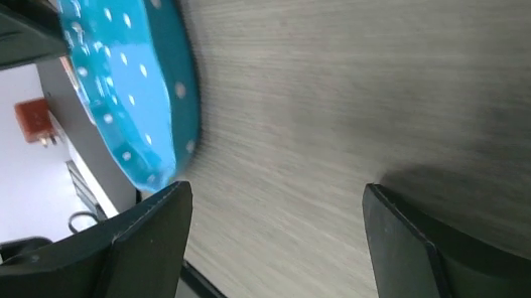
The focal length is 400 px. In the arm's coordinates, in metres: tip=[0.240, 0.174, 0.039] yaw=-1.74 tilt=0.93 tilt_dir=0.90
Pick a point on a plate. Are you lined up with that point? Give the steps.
Plate: at (121, 75)
Where the gripper would land if lowered vertically: (330, 166)
Gap right in the picture ≈ -0.214 m
Gap up in the picture ≈ -0.009 m (measured parallel to the ground, though from here the point appears above the landing spot)
Picture right, in the arm's axes = (cos(yaw), sin(yaw)) = (cos(-1.74), sin(-1.74)) = (-0.168, -0.986)
Picture up, in the arm's axes = (-sin(yaw), cos(yaw)) = (0.986, -0.168)
Move = gap right * picture right + gap up * picture up = -0.214 * (-0.168, -0.986) + (-0.009) * (0.986, -0.168) = (0.027, 0.213) m
New position = tip + move = (0.240, 0.174) + (0.027, 0.213) = (0.267, 0.387) m
Distance to move = sqrt(0.027^2 + 0.213^2) = 0.215 m
Lined up (within 0.02 m)? 0.215 >= 0.02, so no
